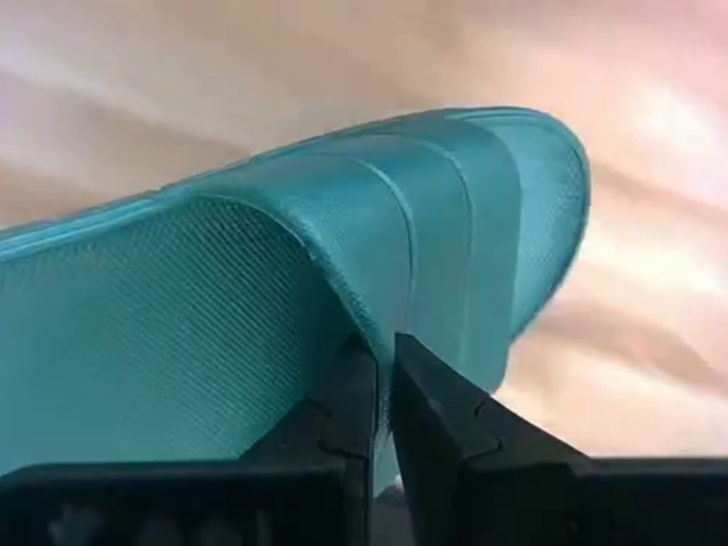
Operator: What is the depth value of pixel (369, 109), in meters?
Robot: 0.228 m
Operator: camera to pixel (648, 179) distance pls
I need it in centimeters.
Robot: 23.6 cm
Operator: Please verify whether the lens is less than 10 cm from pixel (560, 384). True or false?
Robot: False
